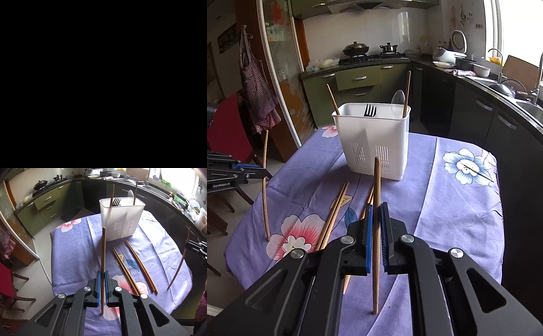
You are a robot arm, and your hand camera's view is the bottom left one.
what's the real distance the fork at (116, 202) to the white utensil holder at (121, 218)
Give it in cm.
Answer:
roughly 6.6cm
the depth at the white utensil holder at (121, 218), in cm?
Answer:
24.1cm.
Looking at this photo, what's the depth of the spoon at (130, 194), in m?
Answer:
Estimated at 0.229m.
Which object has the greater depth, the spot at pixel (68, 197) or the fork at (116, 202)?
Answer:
The spot at pixel (68, 197) is the more distant one.
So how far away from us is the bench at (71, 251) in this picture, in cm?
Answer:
Its depth is about 31.3cm.
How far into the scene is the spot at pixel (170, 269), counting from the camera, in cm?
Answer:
It's about 26.0cm away.
